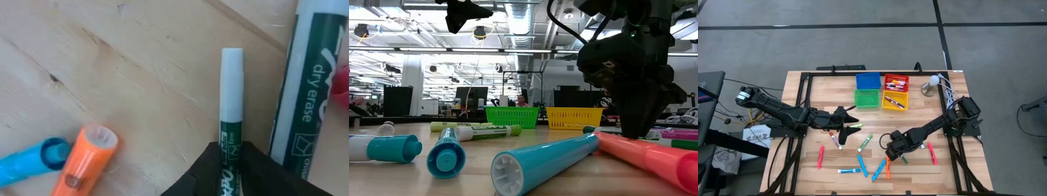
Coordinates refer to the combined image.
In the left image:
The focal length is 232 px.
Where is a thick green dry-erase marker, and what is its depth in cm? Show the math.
Position in the image: (310, 73)
Edge pixels: (286, 71), (332, 80)
Span in pixels = sqrt((332 - 286)^2 + (80 - 71)^2) = 47 px
Real span: about 1.5 cm
Depth = focal length * real span / span in pixels = 232 * 1.5 / 47 = 7.4 cm
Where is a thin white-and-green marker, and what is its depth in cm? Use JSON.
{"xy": [230, 88], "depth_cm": 9.1}
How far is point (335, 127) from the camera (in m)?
0.092
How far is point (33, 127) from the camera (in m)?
0.125
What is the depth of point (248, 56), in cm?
9.1
